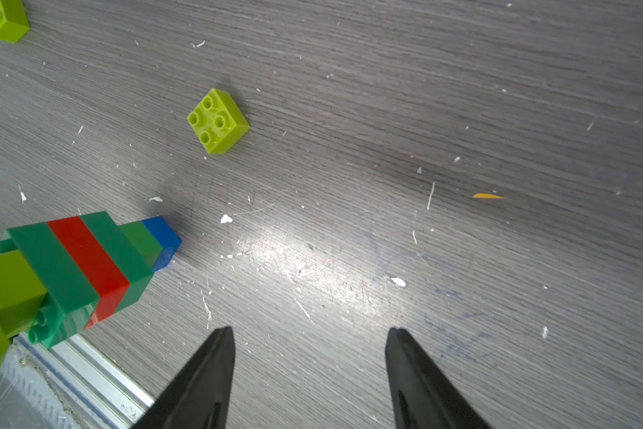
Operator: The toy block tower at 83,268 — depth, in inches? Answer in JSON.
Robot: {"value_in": 6.9}
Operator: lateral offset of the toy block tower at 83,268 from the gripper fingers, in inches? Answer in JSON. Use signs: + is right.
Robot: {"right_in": -5.9}
